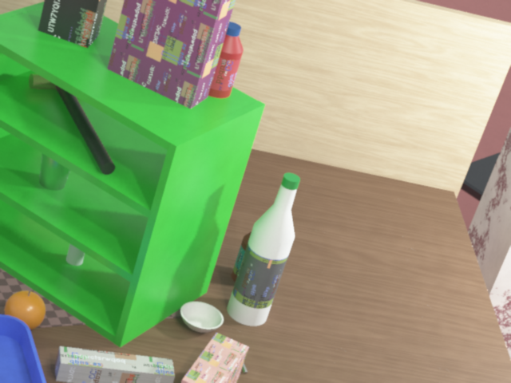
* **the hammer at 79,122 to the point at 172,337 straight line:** 0.41 metres
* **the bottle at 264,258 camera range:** 2.55 metres
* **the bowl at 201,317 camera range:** 2.59 metres
